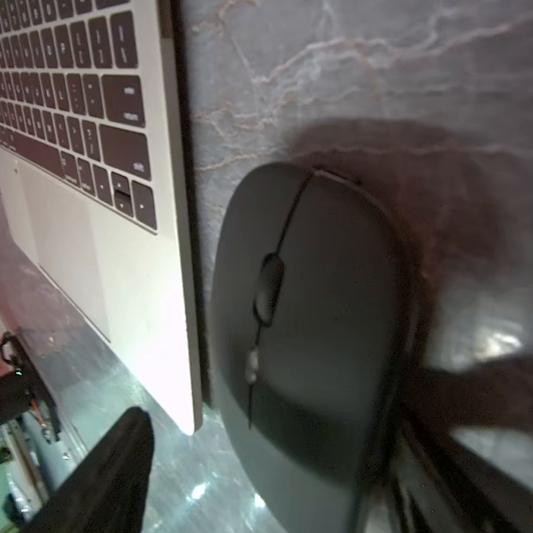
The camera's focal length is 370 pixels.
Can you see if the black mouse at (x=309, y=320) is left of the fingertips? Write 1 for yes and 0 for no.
0

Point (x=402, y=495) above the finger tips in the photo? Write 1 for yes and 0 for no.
0

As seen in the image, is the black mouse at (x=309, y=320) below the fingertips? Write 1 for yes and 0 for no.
0

